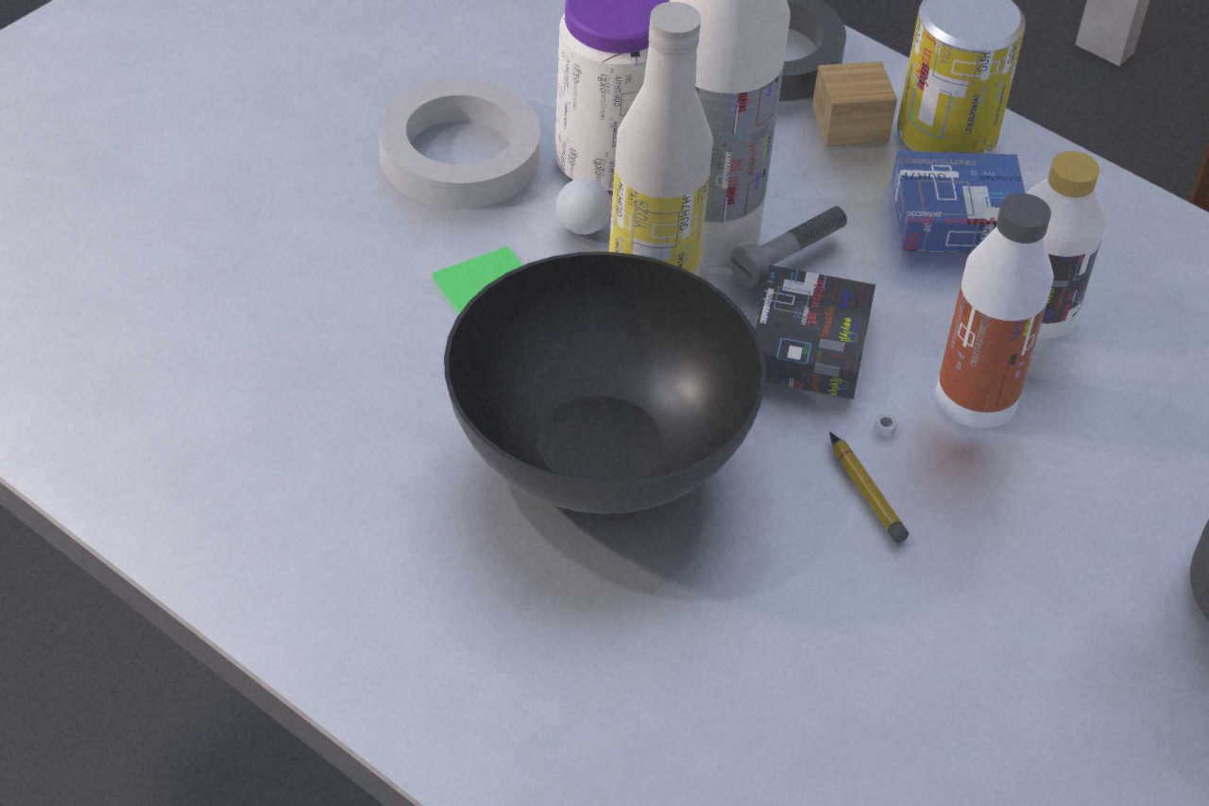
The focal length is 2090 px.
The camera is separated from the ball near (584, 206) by 4.6 feet.
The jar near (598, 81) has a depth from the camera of 4.6 feet.
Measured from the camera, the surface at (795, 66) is 5.0 feet away.
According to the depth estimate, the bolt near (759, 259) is 4.6 feet from the camera.
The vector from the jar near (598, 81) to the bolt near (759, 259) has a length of 0.5 feet.
